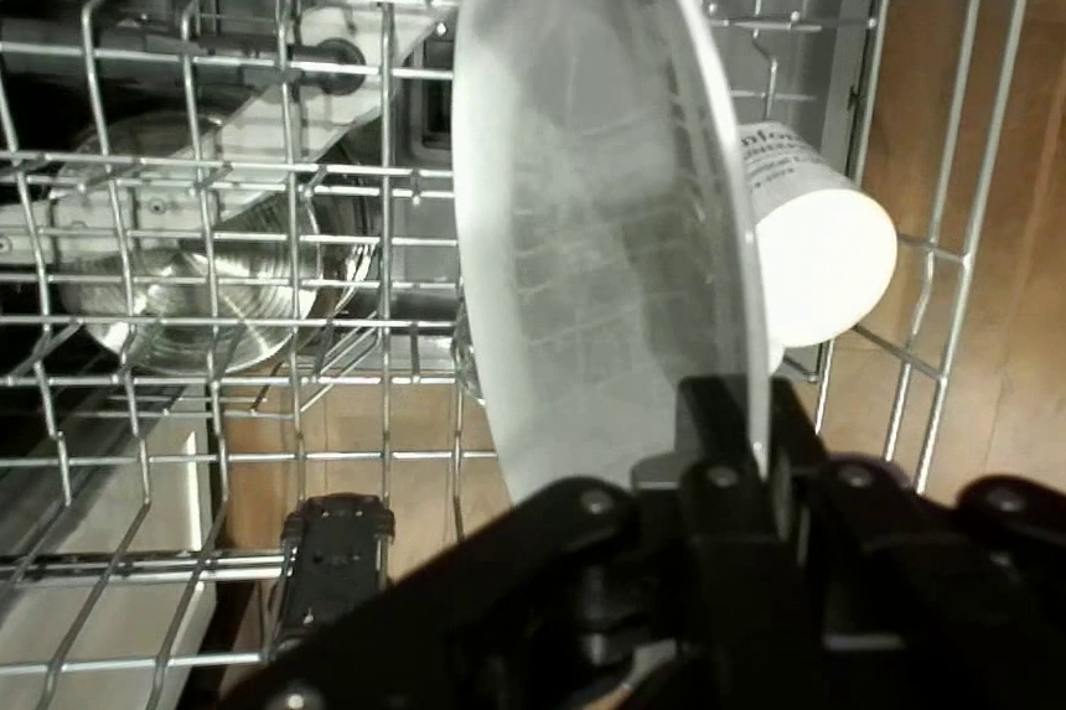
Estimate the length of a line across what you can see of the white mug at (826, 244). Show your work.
Real span ≈ 8.9 cm
Edge pixels: (812, 148), (840, 333)
Span in pixels = √((840 − 812)² + (333 − 148)²) = 187 px
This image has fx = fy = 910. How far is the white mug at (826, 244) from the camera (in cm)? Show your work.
Distance = focal length × real span / span in pixels = 910 × 8.9 / 187 = 43.3 cm
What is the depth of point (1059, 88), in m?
1.146
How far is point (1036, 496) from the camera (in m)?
0.120
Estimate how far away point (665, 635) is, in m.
0.125
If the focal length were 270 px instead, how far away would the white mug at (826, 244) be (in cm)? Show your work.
Distance = focal length × real span / span in pixels = 270 × 8.9 / 187 = 12.9 cm
